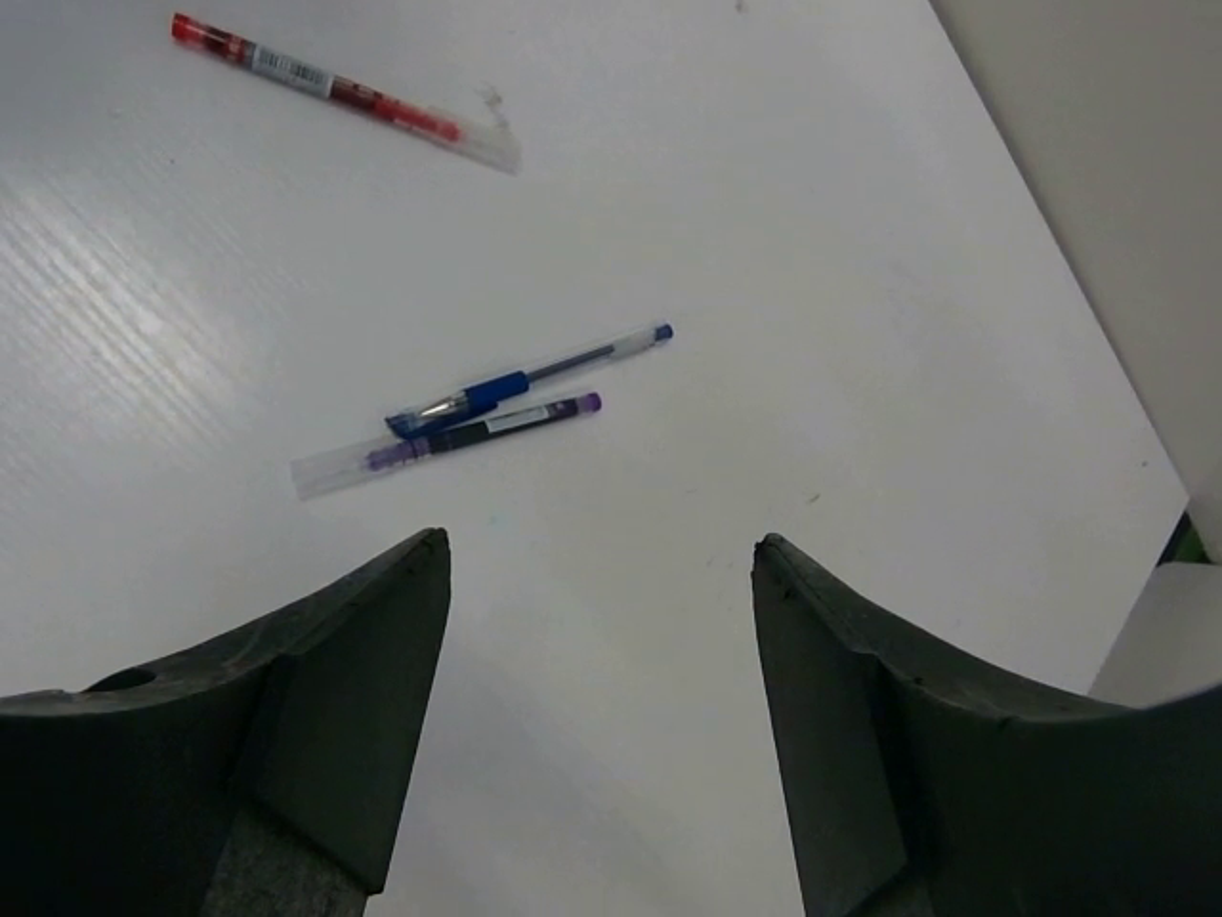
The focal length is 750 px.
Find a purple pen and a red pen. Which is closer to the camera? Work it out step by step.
Purple pen: pixel (337, 469), depth ≈ 31.1 cm
Red pen: pixel (489, 144), depth ≈ 34.5 cm
Comparison: 31.1 < 34.5
Closer: purple pen
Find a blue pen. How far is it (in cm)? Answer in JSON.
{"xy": [478, 400], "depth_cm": 33.3}
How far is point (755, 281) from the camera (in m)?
0.415
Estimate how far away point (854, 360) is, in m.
0.448
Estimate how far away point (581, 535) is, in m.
0.362
